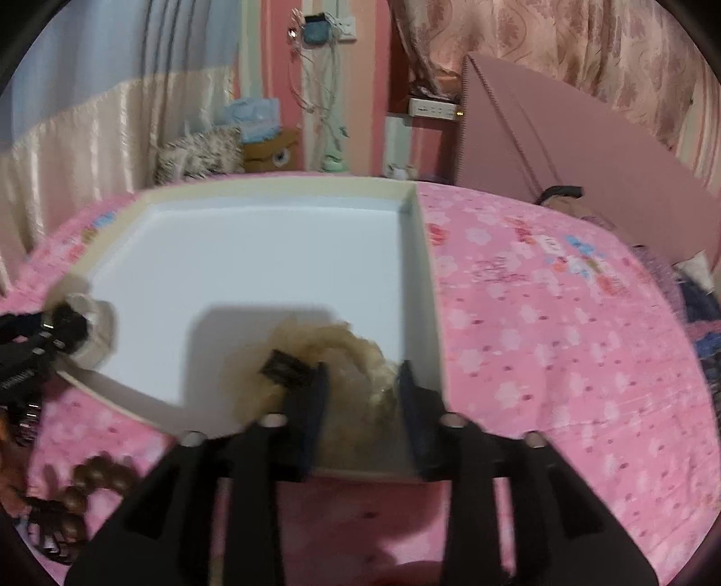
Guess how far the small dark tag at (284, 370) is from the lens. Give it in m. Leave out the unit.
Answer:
0.123
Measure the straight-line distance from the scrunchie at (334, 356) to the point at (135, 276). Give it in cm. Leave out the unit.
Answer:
21.8
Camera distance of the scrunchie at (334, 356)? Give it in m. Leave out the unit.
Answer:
0.123
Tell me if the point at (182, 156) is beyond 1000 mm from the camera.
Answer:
No
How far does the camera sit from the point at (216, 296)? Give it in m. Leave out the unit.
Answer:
0.183
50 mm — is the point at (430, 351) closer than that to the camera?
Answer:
No
